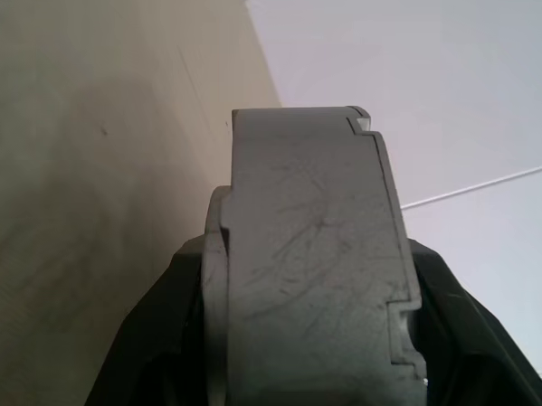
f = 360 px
**Question:** What's the camera's distance to the lid at (314, 259)?
a) 6 centimeters b) 4 centimeters
**Answer:** a

**Question:** Camera-to-spot at pixel (421, 295) range?
a) 5 centimeters b) 3 centimeters c) 7 centimeters
**Answer:** c

**Question:** Need to know if the spot at pixel (194, 317) is further from the camera than the spot at pixel (463, 200).
a) No b) Yes
**Answer:** a

**Question:** Estimate how far from the lens the spot at pixel (25, 282) is.
a) 4 centimeters b) 8 centimeters
**Answer:** b

